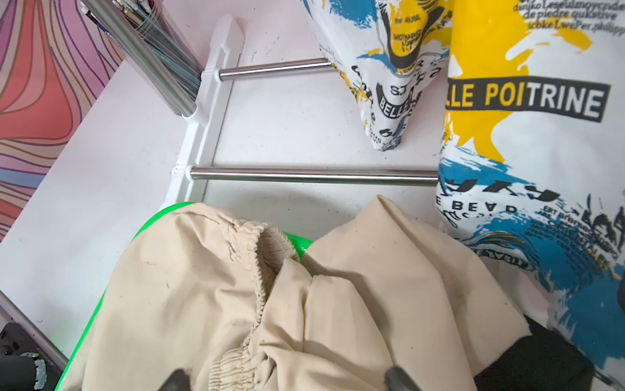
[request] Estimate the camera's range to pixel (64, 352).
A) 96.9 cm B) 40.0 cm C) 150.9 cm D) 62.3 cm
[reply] B
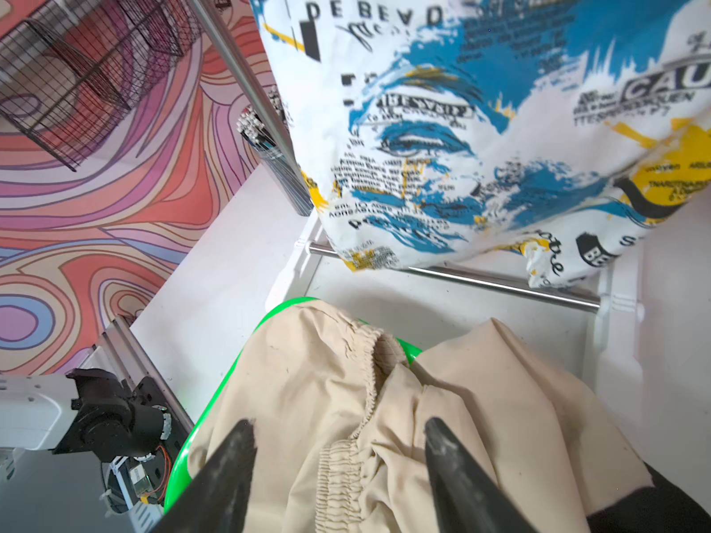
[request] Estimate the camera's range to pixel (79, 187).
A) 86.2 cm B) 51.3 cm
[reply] B
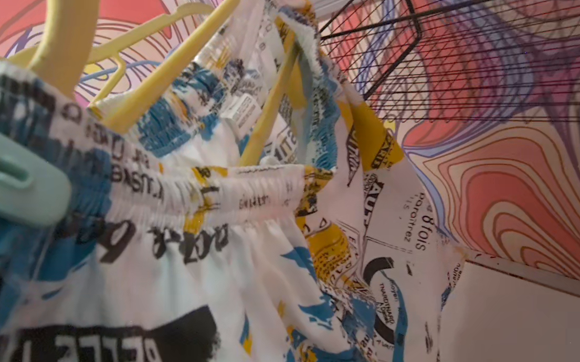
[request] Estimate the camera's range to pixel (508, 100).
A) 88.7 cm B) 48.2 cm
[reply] B
